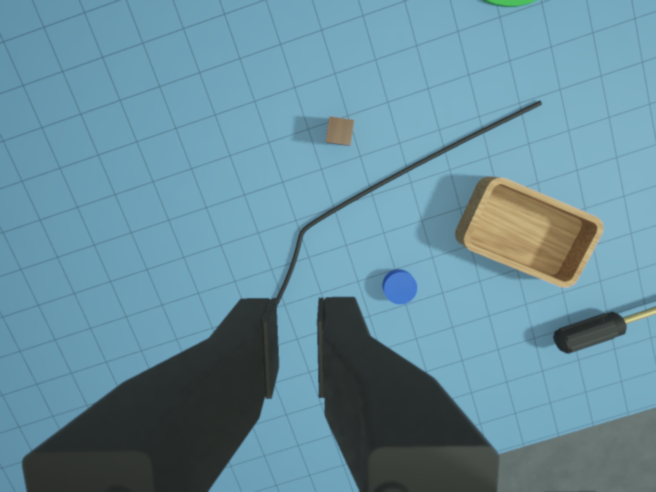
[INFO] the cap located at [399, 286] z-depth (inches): 14.4
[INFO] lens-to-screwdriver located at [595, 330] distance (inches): 14.4
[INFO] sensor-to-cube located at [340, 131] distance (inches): 13.1
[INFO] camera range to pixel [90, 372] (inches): 15.3
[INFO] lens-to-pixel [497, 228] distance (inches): 14.4
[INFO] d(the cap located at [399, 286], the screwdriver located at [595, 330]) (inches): 6.5
